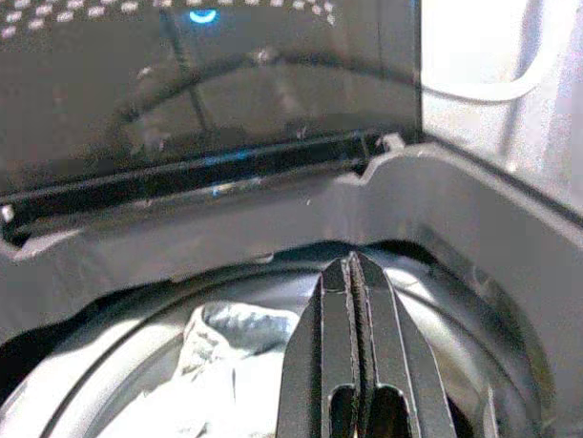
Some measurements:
**Tell me the distance between pixel 510,247 and pixel 356,415. Use mm. No need to be exact.**
246 millimeters.

**Is the distance from the camera to pixel 574,33 greater than the distance to pixel 444,151? Answer yes or no.**
Yes.

**Please tell me the depth of pixel 260,133 as seen from the camera. Use mm. No need to be exact.**
349 millimeters.

**camera distance: pixel 356,415 less than pixel 510,247? Answer yes or no.**
Yes.

**depth from camera for pixel 304,260
Use mm. No need to be exact.**
441 millimeters.

**the depth at pixel 279,290, in mm? No need to be exact.**
441 millimeters.

